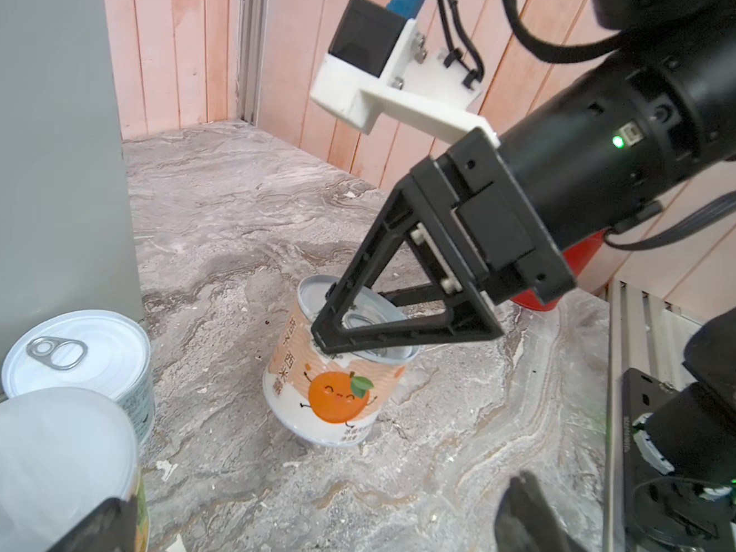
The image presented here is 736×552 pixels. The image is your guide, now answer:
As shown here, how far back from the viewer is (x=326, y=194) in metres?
0.587

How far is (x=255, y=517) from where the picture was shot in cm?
21.7

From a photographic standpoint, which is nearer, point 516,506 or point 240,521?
point 516,506

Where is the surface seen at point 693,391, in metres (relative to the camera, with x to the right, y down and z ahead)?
(0.254, 0.087, 0.338)

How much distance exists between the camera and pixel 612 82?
16.1 centimetres

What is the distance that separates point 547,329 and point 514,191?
0.379m

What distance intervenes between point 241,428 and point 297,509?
0.066 m

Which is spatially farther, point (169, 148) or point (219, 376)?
point (169, 148)

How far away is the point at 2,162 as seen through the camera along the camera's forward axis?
153 mm

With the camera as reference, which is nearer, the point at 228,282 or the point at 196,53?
the point at 228,282

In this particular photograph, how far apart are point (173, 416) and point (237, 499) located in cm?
7.4

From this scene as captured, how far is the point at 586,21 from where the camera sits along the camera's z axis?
0.547 m

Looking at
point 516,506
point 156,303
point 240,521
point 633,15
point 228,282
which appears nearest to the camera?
point 516,506

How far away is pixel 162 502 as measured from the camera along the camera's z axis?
205mm

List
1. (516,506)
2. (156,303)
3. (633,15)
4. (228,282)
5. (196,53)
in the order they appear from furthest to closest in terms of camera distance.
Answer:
(196,53), (228,282), (156,303), (633,15), (516,506)

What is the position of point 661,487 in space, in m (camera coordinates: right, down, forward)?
(0.227, 0.157, 0.326)

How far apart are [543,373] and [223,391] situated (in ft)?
1.055

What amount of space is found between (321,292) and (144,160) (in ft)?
1.485

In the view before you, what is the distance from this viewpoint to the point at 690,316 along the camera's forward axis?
1.989ft

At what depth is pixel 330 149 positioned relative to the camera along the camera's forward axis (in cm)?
76.1

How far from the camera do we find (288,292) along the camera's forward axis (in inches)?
15.27

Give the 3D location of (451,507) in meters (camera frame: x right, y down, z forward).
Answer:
(0.057, 0.153, 0.267)

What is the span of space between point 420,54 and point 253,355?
237 millimetres
